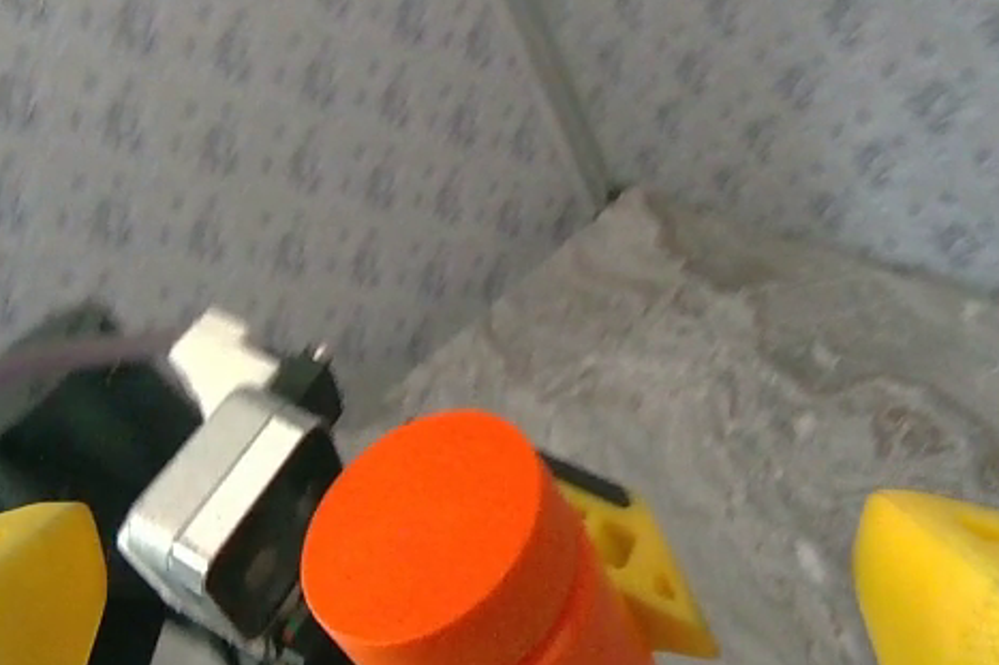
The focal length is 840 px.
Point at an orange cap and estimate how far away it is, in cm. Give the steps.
Pixel: (446, 539)
Edge pixels: (343, 645), (545, 464)
Apparent span = sqrt((545 - 343)^2 + (645 - 464)^2) = 271 px
Actual span ≈ 4.6 cm
Depth = focal length * actual span / apparent span = 840 * 4.6 / 271 = 14.3 cm
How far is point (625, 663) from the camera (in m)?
0.168
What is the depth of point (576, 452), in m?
0.694
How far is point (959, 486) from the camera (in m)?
0.535
